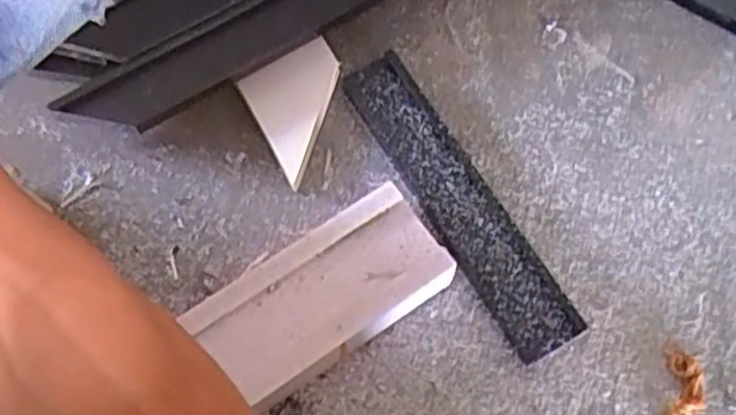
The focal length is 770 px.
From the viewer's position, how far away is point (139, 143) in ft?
1.879

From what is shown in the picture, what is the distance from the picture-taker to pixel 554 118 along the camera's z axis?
57.5 centimetres

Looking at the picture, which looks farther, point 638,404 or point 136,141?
point 136,141

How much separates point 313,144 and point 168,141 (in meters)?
0.109

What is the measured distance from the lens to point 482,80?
590 millimetres

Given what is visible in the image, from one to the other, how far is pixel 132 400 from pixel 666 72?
476mm

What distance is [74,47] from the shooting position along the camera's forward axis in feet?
1.776

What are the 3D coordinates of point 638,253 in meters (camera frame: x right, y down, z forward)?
(0.190, 0.032, 0.540)

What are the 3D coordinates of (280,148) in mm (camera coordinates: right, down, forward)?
(-64, -43, 564)

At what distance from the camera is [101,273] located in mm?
278

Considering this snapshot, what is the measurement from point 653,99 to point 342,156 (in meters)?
0.237

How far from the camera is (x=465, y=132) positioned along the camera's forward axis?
1.868ft

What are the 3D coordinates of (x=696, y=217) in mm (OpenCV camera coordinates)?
(233, 7, 546)

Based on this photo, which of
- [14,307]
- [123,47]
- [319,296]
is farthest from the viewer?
[123,47]

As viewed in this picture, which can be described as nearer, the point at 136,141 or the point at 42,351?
the point at 42,351

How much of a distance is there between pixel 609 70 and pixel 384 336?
0.878ft

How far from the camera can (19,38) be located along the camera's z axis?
0.917ft

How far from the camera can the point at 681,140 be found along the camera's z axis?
56.4 centimetres

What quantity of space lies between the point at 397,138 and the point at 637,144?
175mm

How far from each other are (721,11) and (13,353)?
0.544 m

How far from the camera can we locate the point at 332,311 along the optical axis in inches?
19.36

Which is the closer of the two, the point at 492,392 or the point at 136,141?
the point at 492,392

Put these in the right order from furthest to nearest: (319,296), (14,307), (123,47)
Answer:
(123,47) → (319,296) → (14,307)
